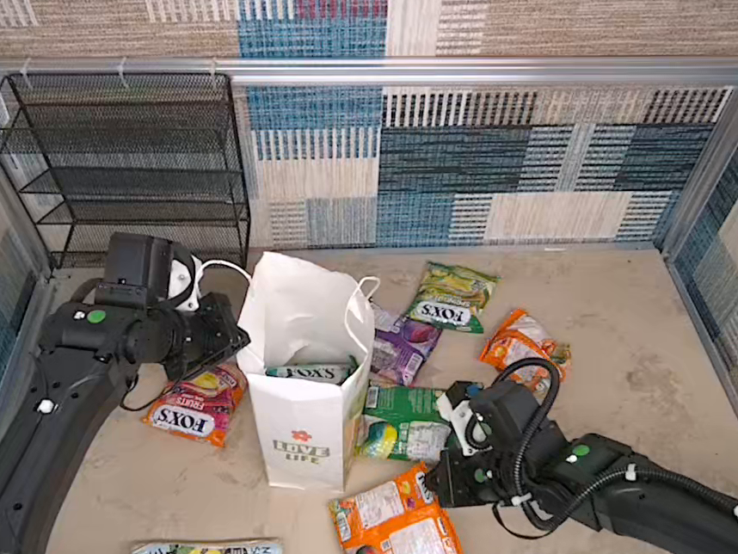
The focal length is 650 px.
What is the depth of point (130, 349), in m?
0.563
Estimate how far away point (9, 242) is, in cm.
115.9
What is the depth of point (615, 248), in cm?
128.7
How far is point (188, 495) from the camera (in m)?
0.945
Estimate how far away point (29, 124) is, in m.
1.009
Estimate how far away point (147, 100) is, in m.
1.021
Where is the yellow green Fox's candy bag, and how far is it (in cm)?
(447, 297), 112.4 cm
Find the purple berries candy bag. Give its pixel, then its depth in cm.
(402, 346), 106.9 cm
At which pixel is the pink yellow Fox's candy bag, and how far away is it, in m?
(203, 404), 0.981 m
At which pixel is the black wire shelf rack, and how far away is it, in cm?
(95, 157), 110.5 cm
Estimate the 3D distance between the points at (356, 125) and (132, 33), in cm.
36.8
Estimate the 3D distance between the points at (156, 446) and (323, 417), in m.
0.328
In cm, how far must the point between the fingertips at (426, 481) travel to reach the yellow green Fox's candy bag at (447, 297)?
37.4
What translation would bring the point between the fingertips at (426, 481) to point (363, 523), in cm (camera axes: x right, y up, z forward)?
-8.2, -5.7, 0.4
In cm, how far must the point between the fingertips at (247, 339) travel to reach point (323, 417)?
13.6
